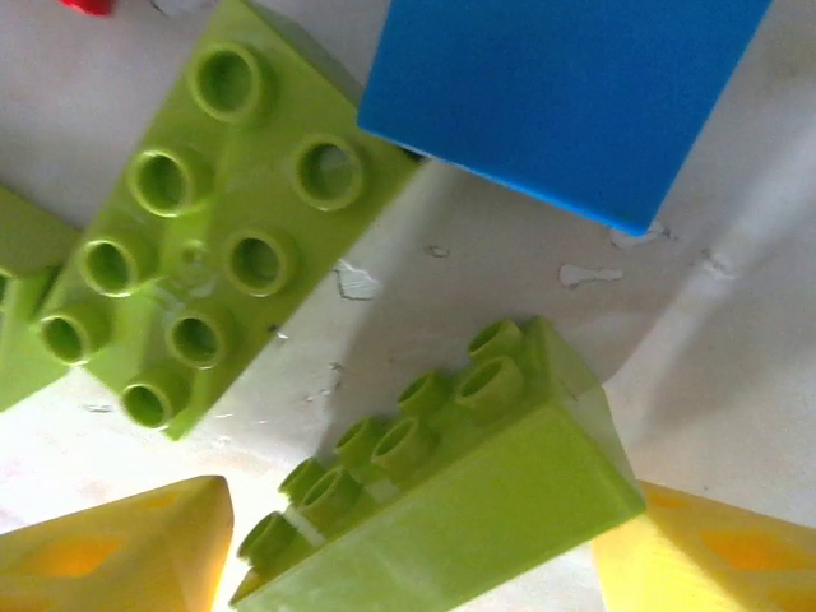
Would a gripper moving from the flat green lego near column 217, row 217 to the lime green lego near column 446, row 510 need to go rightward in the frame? Yes
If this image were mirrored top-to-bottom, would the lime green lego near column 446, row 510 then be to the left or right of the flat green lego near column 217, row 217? Right
